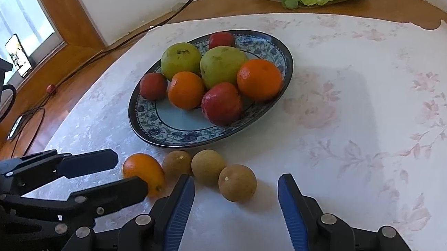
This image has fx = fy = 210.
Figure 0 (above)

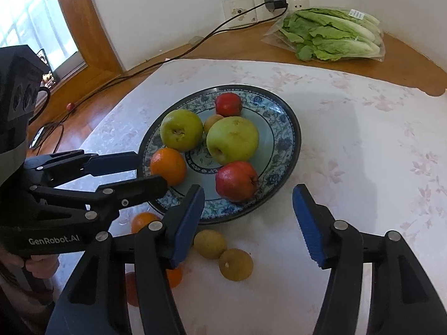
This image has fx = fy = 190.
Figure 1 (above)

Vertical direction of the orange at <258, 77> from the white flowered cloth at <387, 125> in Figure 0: up
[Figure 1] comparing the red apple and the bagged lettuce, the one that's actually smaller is the red apple.
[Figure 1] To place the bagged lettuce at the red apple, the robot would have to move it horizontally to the left in the image.
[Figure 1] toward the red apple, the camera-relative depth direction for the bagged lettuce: closer
